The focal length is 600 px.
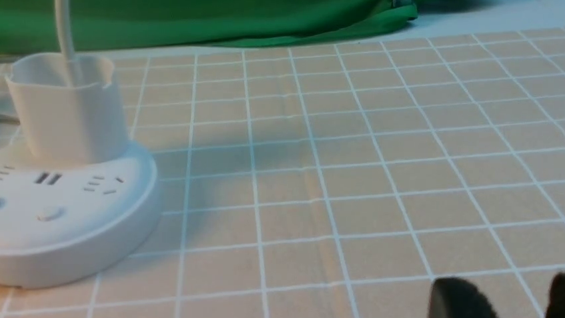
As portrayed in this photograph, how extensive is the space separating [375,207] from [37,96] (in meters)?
0.227

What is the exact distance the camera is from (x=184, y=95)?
0.544 meters

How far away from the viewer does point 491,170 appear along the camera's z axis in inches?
17.27

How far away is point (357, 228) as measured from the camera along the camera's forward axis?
0.387m

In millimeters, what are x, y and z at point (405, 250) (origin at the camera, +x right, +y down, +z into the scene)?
(75, 56, 369)

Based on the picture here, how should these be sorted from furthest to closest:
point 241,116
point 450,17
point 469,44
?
point 450,17 > point 469,44 > point 241,116

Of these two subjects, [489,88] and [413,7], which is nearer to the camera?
[489,88]

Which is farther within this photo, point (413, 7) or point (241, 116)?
point (413, 7)

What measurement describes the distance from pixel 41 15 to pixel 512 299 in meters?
0.518

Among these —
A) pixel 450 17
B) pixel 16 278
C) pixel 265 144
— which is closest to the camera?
pixel 16 278

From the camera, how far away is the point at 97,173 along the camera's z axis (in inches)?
15.28

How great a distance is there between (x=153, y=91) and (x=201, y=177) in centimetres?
14.8

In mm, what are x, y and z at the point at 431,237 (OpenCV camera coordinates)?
(93, 49, 378)

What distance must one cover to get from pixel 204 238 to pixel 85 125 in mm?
104

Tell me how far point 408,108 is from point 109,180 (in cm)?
26.1

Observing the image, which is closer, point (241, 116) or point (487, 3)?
point (241, 116)

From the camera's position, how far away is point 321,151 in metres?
0.463

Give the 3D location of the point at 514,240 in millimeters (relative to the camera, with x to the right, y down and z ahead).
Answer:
(143, 50, 376)

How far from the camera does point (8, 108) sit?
0.530 m

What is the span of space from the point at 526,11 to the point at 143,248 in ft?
1.760

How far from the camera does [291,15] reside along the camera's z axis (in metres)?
0.638

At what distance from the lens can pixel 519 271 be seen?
353mm

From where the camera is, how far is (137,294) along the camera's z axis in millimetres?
342
